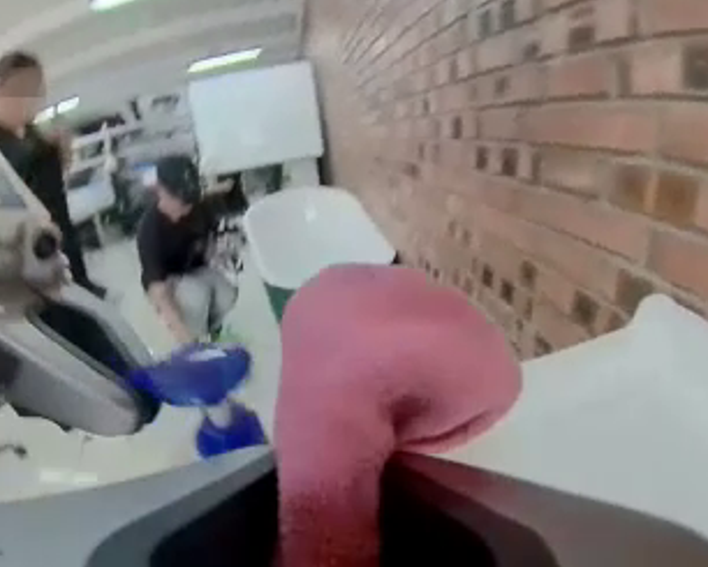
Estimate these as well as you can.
(1) Estimate, in the real 3D scene, the distance from the surface at x=524, y=297 to the surface at x=591, y=378.
Solution: 337 millimeters
(2) Checking: how far is the surface at x=605, y=223 from the surface at x=607, y=193?
Solution: 38 millimeters
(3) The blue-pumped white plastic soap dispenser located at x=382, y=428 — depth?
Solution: I can't find the blue-pumped white plastic soap dispenser in this picture.
(4) Is a pink cloth visible? Write 1 for yes and 0 for no.
Solution: 1
